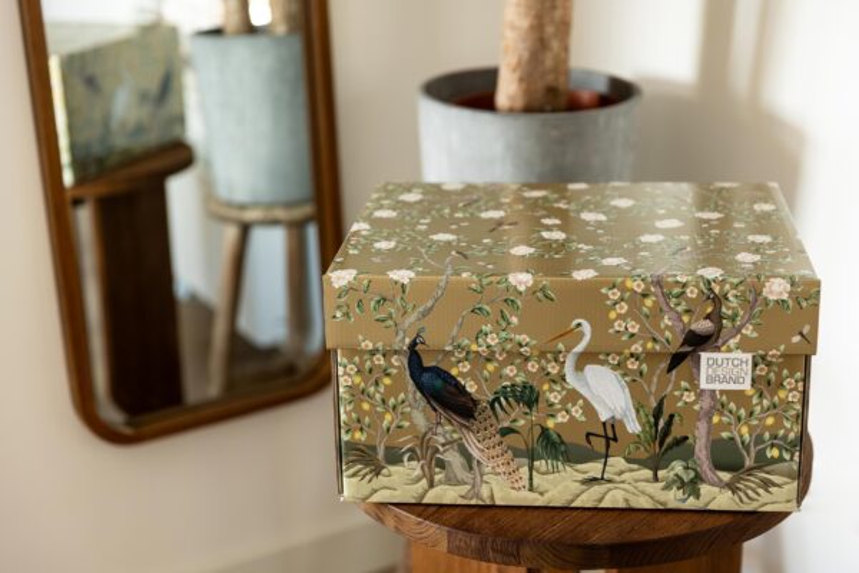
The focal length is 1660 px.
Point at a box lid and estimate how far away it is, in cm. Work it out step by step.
Pixel: (573, 265)
Opposite edges: (328, 270), (809, 265)
Size in the image = √((809 − 328)² + (270 − 265)²) = 481 px
Real size ≈ 38.1 cm
Distance from the camera = focal length × real size / size in the image = 1660 × 38.1 / 481 = 131.5 cm
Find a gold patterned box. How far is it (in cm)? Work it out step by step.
Pixel: (573, 347)
Opposite edges: (328, 343), (813, 347)
Size in the image = √((813 − 328)² + (347 − 343)²) = 485 px
Real size ≈ 38.9 cm
Distance from the camera = focal length × real size / size in the image = 1660 × 38.9 / 485 = 133.1 cm
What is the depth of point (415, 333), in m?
1.311
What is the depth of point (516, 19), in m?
1.631
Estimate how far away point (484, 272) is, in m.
1.304
